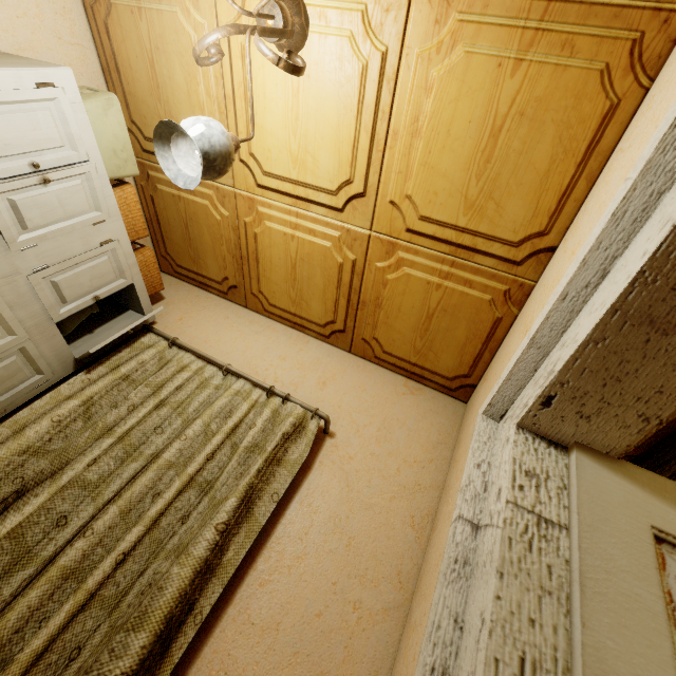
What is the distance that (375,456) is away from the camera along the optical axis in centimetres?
168

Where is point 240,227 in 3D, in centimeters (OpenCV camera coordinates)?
(-58, -66, 202)

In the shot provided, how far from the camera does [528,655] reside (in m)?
0.55

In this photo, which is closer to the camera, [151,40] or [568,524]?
[568,524]

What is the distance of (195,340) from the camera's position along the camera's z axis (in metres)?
2.15

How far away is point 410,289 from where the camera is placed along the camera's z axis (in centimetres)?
173

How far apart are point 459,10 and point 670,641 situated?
1.62 metres

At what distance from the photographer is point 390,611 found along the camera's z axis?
1.24 metres

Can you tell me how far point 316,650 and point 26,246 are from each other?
192 cm

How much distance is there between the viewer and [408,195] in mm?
1467

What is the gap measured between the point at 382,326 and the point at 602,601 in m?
1.48

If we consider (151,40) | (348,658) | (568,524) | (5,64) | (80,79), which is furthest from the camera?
(80,79)

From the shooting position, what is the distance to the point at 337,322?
2100 millimetres

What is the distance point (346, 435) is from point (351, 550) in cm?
52

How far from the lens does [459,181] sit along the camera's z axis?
4.40 ft

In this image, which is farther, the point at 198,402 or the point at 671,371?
the point at 198,402

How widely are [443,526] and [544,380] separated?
762mm

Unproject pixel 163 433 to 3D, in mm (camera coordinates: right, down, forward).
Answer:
(-826, 452, 1598)

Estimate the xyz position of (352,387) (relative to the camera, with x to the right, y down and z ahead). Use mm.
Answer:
(84, 290, 1995)

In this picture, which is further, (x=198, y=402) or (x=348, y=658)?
(x=198, y=402)

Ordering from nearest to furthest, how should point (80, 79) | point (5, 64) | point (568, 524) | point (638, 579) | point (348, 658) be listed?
1. point (638, 579)
2. point (568, 524)
3. point (348, 658)
4. point (5, 64)
5. point (80, 79)

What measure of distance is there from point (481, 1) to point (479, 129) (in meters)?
0.34

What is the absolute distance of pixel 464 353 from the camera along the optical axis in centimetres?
180
